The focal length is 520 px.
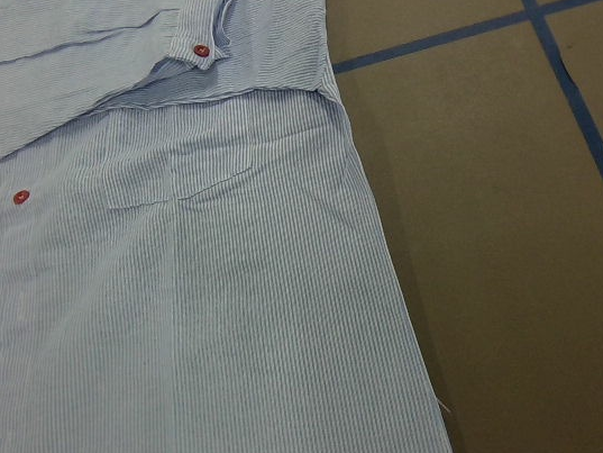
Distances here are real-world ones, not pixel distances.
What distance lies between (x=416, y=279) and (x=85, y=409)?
223 mm

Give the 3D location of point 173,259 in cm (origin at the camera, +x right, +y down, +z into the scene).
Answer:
(-8.8, 2.2, 36.2)

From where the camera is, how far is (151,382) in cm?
33.1

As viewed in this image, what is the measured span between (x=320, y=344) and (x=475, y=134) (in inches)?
6.85

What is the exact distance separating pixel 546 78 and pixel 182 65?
272 mm

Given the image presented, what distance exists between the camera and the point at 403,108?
36.8 cm

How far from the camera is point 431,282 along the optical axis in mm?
317

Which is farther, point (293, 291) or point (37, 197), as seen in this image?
point (37, 197)

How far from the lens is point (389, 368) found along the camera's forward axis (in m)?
0.301

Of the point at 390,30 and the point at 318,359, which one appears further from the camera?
the point at 390,30

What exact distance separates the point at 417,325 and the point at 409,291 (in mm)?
21

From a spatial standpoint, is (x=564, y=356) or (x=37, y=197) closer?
(x=564, y=356)

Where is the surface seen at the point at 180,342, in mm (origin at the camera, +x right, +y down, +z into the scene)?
(-77, 74, 336)

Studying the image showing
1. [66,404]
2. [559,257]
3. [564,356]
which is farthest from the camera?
[66,404]

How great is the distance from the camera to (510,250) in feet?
1.025

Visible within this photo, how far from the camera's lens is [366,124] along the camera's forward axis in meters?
0.370

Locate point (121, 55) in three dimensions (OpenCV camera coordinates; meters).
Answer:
(-0.151, -0.144, 0.443)

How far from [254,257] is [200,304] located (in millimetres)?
46

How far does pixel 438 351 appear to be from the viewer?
0.986 feet

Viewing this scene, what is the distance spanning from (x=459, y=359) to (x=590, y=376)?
0.226 feet

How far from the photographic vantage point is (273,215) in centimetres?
35.7

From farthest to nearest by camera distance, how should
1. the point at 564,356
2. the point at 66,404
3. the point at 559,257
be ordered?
1. the point at 66,404
2. the point at 559,257
3. the point at 564,356

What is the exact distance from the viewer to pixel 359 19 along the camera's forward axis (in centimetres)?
40.9
